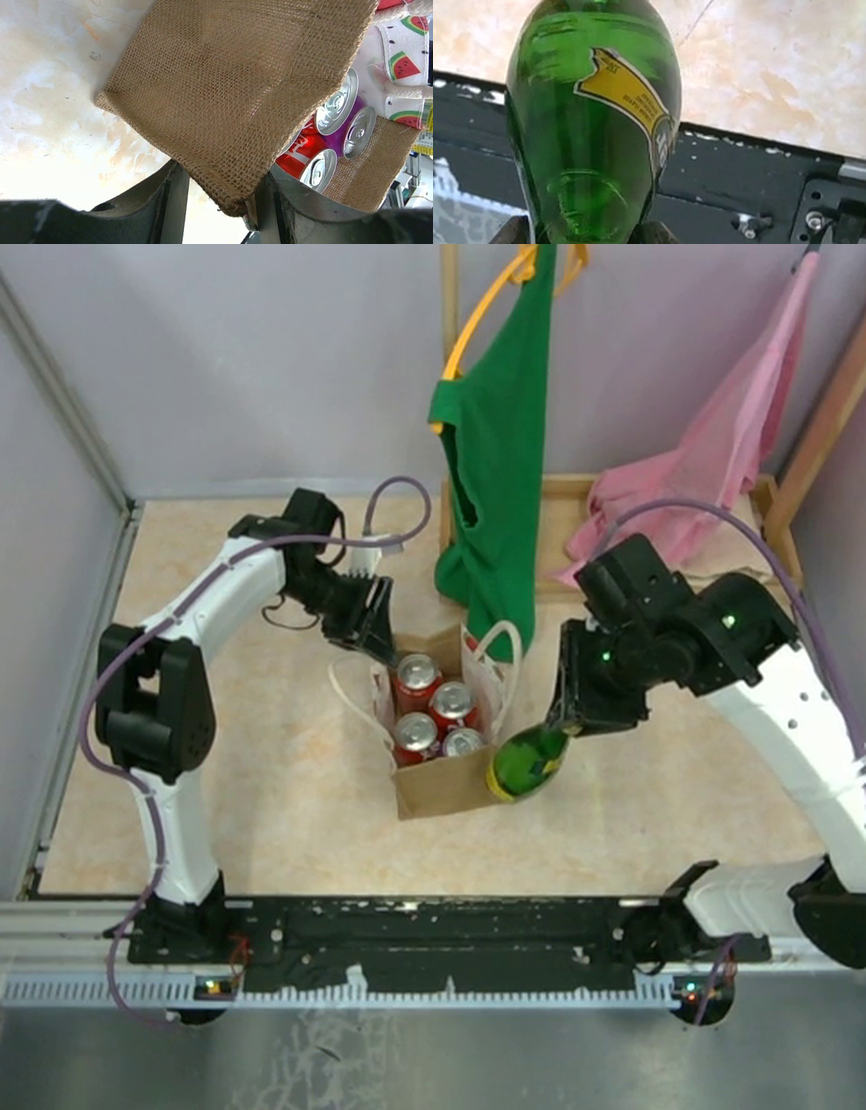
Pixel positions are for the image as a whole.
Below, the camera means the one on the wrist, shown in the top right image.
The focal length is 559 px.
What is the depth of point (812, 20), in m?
0.356
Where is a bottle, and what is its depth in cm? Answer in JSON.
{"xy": [592, 117], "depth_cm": 15.1}
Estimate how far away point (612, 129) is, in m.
0.151
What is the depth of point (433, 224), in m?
0.574
